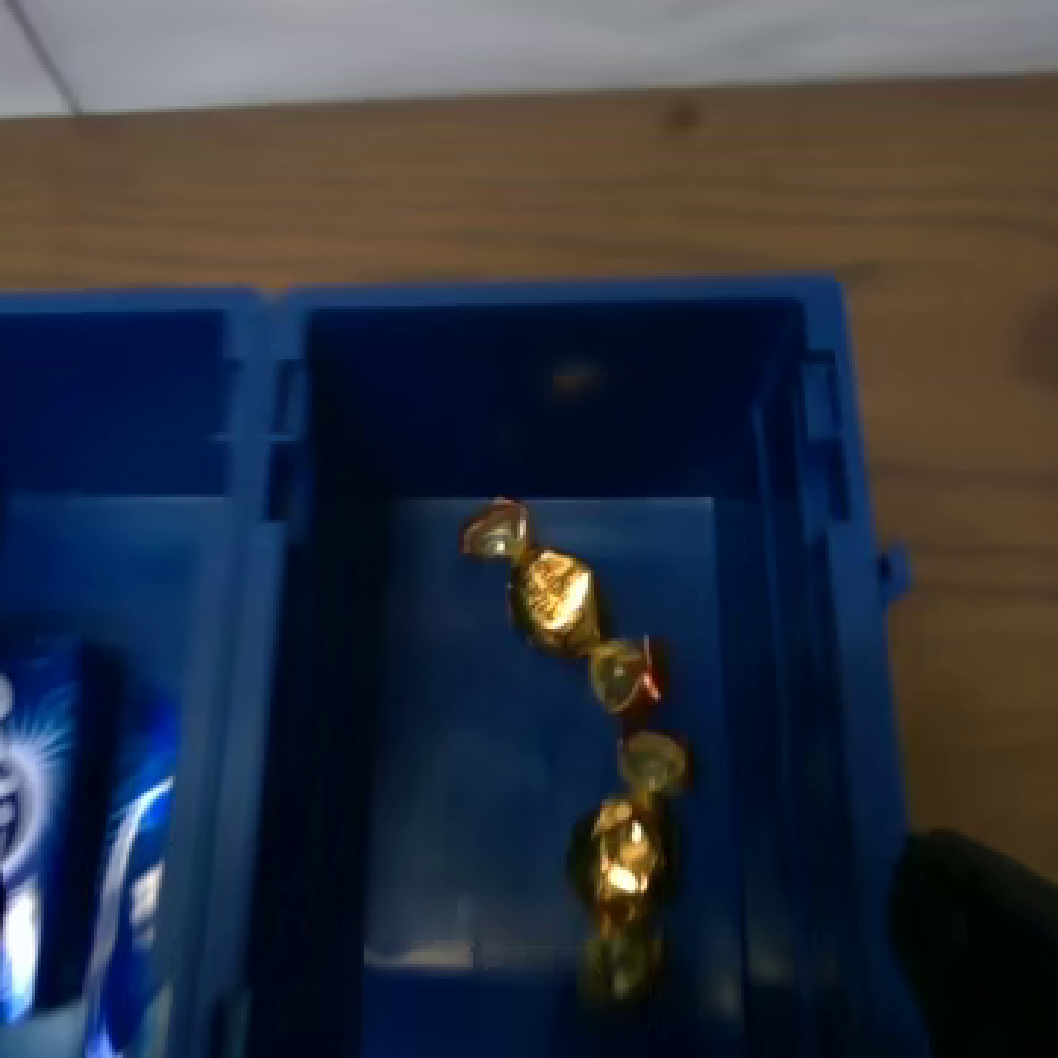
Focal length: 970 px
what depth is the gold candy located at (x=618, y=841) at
201 millimetres

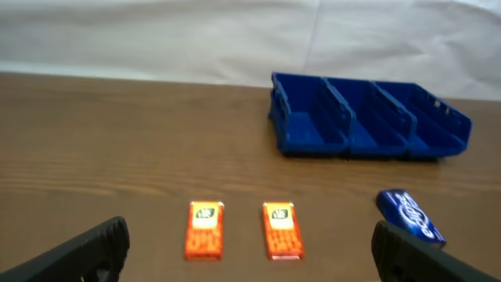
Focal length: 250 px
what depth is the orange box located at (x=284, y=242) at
265 millimetres

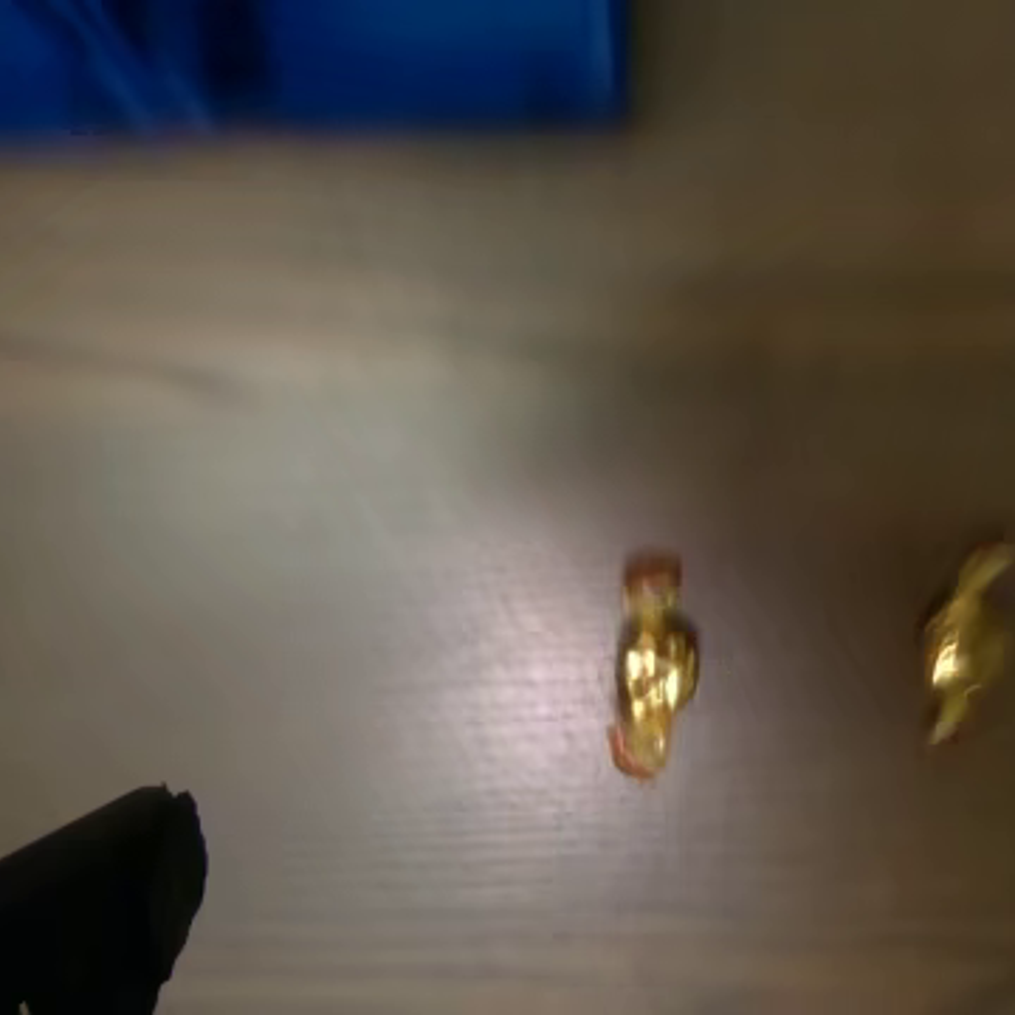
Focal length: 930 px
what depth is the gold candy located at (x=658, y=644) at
258 millimetres

